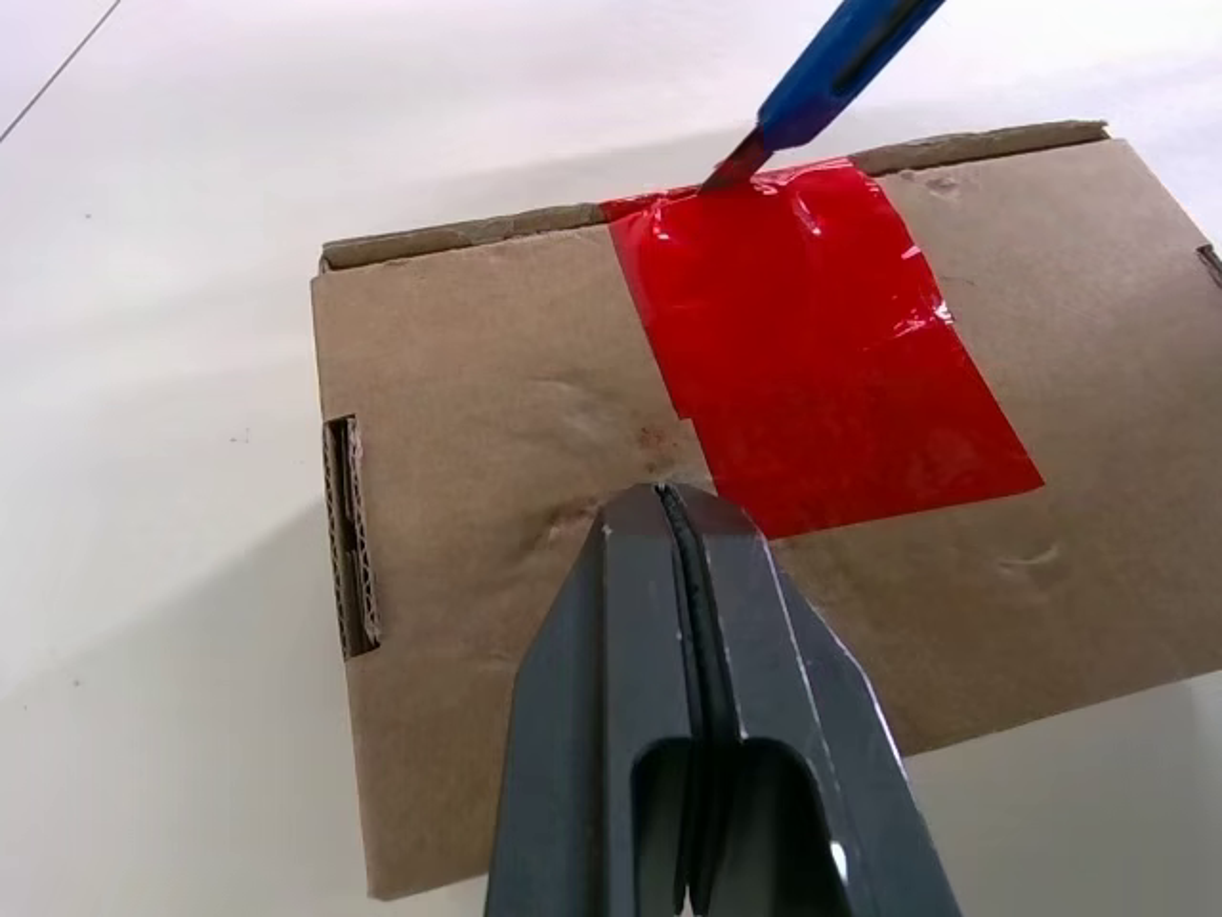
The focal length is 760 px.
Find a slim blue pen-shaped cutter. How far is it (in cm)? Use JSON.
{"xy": [863, 33], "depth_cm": 11.1}
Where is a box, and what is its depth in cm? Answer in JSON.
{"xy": [499, 400], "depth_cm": 11.3}
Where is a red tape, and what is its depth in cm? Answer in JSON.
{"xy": [821, 373], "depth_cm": 11.7}
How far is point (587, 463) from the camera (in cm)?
10.8
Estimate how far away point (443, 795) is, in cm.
8.7
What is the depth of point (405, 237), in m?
0.129
